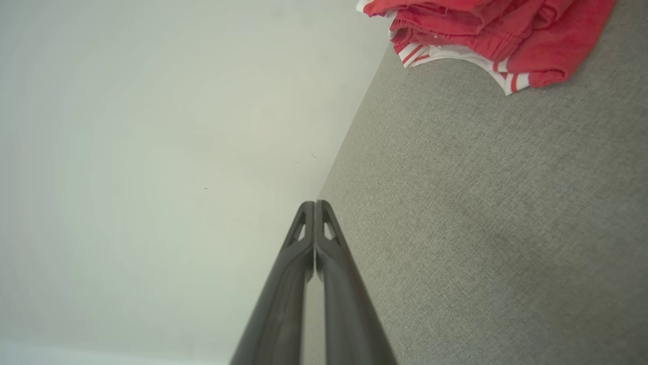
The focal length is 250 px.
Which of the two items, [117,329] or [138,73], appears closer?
[138,73]

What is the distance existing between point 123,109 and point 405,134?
2.049 ft

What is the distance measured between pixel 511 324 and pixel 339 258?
0.129m

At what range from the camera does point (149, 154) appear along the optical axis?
609 mm

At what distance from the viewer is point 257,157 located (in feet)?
2.089

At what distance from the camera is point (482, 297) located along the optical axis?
0.498 ft

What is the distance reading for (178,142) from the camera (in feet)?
1.972

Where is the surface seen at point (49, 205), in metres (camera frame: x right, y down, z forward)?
(-0.748, 0.063, 0.646)

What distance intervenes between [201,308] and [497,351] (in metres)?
0.999

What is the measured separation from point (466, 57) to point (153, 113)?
0.626m

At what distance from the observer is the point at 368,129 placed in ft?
1.190

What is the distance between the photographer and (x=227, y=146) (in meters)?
0.617

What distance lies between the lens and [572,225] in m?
0.120

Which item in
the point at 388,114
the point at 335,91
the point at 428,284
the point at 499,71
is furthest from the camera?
the point at 335,91

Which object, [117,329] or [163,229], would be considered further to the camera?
[117,329]

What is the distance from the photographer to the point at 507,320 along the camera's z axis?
13.6 centimetres

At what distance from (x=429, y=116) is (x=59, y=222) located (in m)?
0.974

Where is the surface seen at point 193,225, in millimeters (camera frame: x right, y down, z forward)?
(-378, 128, 723)

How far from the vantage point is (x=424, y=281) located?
193mm

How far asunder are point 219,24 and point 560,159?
1.896ft

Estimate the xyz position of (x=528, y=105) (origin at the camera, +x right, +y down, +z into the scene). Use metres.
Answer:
(0.131, -0.049, 0.154)

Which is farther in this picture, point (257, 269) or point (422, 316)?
point (257, 269)

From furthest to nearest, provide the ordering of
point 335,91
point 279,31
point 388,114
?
point 335,91, point 279,31, point 388,114
